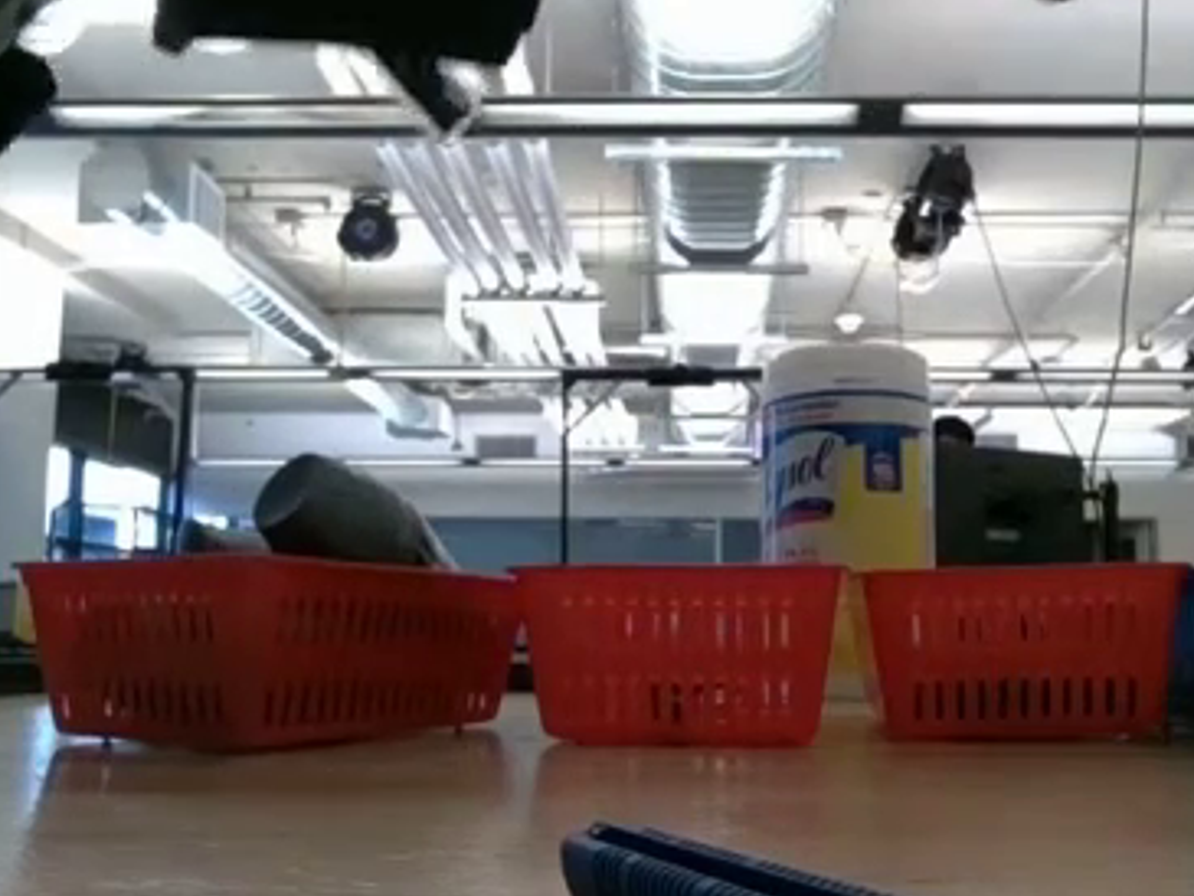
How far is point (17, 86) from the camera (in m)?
0.220
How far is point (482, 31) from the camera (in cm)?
25.3
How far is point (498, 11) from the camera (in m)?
0.249
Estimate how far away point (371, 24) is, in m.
0.252
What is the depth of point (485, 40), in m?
0.256
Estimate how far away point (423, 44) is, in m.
0.257
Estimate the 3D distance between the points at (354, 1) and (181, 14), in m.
0.038
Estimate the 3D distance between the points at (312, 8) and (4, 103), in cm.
6.9
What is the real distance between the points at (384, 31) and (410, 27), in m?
0.007
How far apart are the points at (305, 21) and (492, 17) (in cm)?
4.4
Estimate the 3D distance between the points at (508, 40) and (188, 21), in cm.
7.2
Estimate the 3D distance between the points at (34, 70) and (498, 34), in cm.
9.9
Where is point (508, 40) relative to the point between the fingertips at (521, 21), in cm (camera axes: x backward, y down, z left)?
0.4, 0.7, 0.2
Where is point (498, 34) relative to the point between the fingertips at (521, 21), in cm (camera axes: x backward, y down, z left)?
0.6, 0.6, 0.5
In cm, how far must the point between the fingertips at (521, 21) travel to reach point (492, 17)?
1.2
